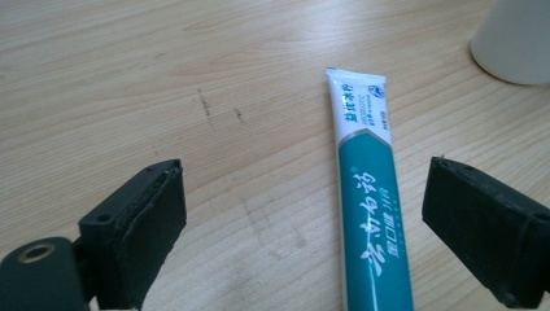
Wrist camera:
Point x=119, y=267 is at a depth of 6.2 cm.
From the viewpoint of this photo, point x=77, y=86 is 22.9 cm away.
The z-distance from the camera to point x=310, y=206 is 17.1 cm.
By my estimate, point x=129, y=108 is 21.5 cm from the camera.
Measured from the camera, point x=103, y=68 is 23.9 cm away.
The distance between the camera and point x=138, y=79 comes out to 23.1 cm.
